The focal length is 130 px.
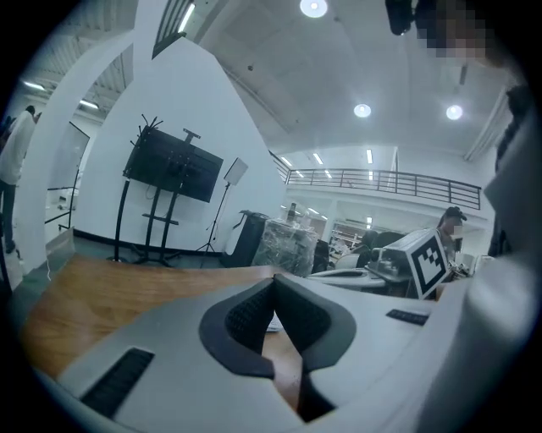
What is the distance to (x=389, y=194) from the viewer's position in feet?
10.315

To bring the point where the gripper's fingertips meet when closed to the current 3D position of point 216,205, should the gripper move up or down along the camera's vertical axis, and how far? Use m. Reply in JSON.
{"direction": "up", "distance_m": 0.235}

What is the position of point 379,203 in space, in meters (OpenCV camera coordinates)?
(3.390, -0.384, 3.358)

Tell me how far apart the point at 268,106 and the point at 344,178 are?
459.3 centimetres

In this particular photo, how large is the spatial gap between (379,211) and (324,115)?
429.7 cm

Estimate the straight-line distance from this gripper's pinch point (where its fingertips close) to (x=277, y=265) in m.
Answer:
1.264

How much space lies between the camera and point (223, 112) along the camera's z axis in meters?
1.805

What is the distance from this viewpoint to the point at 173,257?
155.3 centimetres

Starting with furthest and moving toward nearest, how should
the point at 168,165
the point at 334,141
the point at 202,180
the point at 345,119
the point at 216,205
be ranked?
the point at 334,141 → the point at 345,119 → the point at 216,205 → the point at 202,180 → the point at 168,165

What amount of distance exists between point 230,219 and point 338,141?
5.780 m

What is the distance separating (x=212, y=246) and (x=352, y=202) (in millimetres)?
4292

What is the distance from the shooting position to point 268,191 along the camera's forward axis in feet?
9.977

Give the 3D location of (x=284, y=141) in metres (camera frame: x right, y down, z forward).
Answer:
(0.695, -4.164, 6.604)

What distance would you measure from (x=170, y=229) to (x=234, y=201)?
3.902 ft

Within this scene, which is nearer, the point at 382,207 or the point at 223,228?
the point at 223,228

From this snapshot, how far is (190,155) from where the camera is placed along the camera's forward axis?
4.641 ft

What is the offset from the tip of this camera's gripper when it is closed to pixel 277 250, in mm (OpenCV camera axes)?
(42, 318, 1205)

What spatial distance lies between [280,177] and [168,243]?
284.8 centimetres

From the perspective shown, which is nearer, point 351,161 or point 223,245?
point 223,245

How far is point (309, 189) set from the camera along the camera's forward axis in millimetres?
4904

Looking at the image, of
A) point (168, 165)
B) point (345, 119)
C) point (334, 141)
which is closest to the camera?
point (168, 165)

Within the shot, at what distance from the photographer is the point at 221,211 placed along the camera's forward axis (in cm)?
220.5

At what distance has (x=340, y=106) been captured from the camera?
3.568 m

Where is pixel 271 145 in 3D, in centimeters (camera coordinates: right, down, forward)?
(-7.0, -421.1, 716.9)

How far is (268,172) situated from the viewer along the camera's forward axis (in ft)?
9.502

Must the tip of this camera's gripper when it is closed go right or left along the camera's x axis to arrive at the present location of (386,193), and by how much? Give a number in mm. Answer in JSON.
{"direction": "right", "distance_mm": 3547}

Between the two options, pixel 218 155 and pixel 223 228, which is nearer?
pixel 218 155
